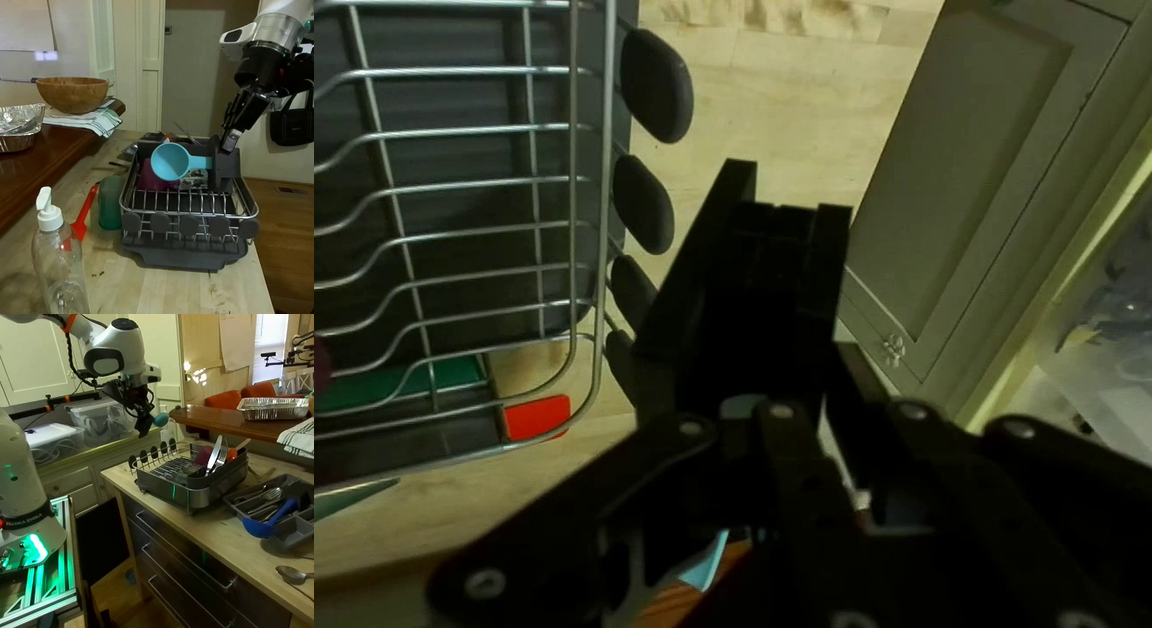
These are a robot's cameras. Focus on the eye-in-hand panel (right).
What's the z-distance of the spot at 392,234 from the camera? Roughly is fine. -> ~34 cm
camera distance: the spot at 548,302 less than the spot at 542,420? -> yes
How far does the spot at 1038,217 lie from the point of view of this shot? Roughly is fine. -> ~84 cm
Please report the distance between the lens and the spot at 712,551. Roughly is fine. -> ~13 cm
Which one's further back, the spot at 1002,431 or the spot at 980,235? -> the spot at 980,235
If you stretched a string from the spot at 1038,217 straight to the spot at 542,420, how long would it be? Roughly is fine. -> ~67 cm
